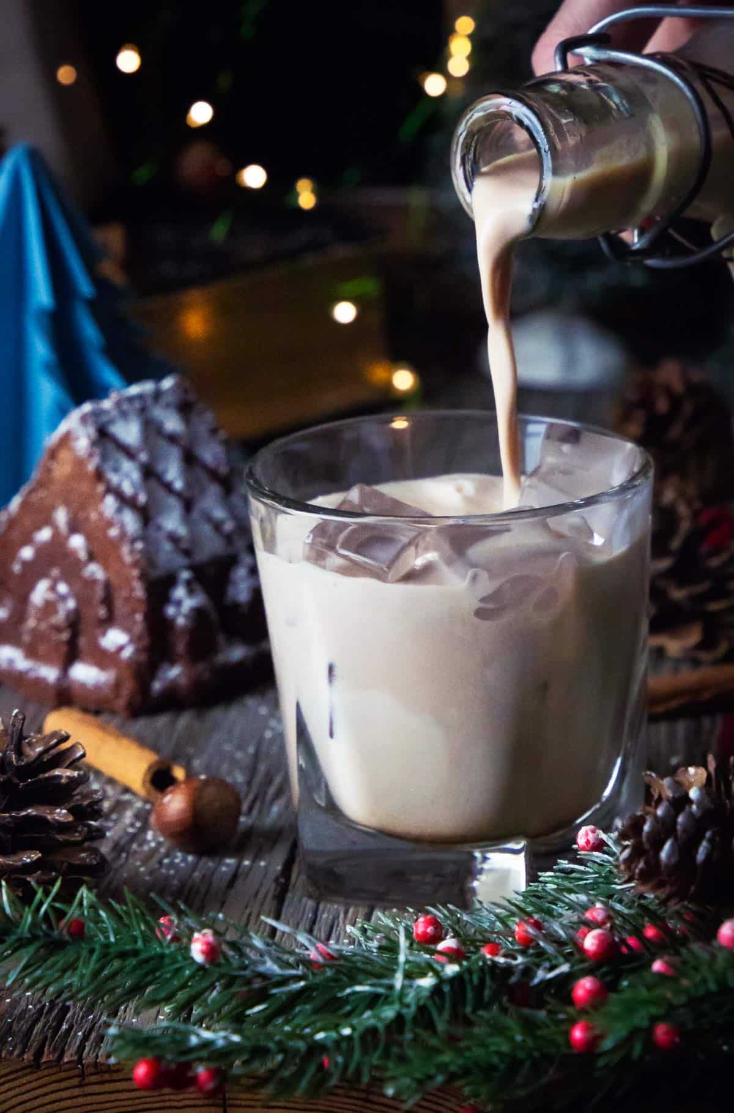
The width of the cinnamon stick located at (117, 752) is 11 mm.
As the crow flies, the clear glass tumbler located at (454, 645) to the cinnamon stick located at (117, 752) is 125 mm.
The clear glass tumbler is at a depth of 383 mm.
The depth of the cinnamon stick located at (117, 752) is 473 mm.
